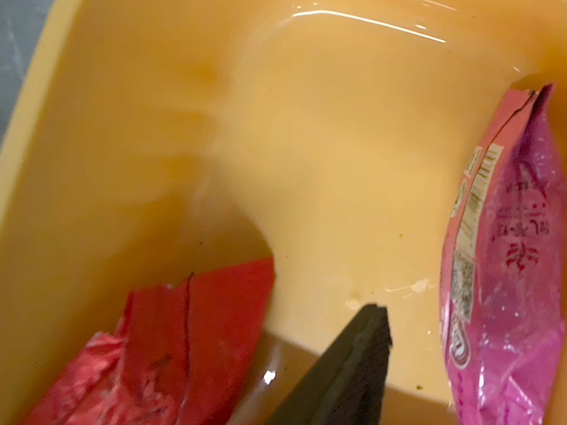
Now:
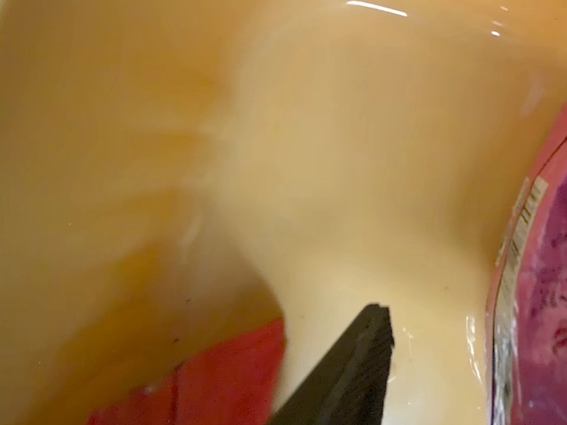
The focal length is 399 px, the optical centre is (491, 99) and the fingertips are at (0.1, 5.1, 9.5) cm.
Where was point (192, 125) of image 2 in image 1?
[201, 108]
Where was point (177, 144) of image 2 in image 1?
[190, 122]
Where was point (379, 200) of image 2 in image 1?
[349, 162]
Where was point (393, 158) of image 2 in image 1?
[361, 130]
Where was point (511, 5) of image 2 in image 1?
[450, 7]
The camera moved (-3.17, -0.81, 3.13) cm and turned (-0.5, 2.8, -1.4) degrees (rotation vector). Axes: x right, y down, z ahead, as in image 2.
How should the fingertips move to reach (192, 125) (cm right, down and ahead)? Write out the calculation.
Same point in image 1: (201, 108)
Lens distortion: small, but non-square pixels can throw off triangulation
Estimated depth ≈ 11.3 cm
Right of the camera = (x - centre x) × depth / focal length = (192 - 491) × 11.3 / 399 = -8.5 cm
Down from the camera = (y - centre y) × depth / focal length = (125 - 99) × 11.3 / 399 = 0.7 cm
From the fingertips = (right, down, depth) - fingertips = (-8.5, 0.7, 11.3) - (0.1, 5.1, 9.5) = (-8.6, -4.4, 1.8) cm
Between the fingers? no
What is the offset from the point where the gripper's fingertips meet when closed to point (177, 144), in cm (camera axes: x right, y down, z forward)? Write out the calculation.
Same point in image 1: (190, 122)
Lens distortion: small
With the camera's turn undone = (190, 122) rotated by (0.5, -2.8, 1.4) degrees = (158, 111)
Shift in y = 111 - 144 = -33 px
Pixels from centre = 111 - 99 = 12 px
Depth = (focal length × move down - pixels from centre × move ahead) / shift = (399 × (-0.81) - 12 × 3.13) / (-33) = (-323.19 - 37.56) / (-33) = -360.75 / (-33) = 10.9 cm
Right of the camera = (x - centre x) × depth / focal length = (177 - 491) × 10.9 / 399 = -8.6 cm
Down from the camera = (y - centre y) × depth / focal length = (144 - 99) × 10.9 / 399 = 1.2 cm
From the fingertips = (right, down, depth) - fingertips = (-8.6, 1.2, 10.9) - (0.1, 5.1, 9.5) = (-8.7, -3.9, 1.4) cm
Between the fingers? no
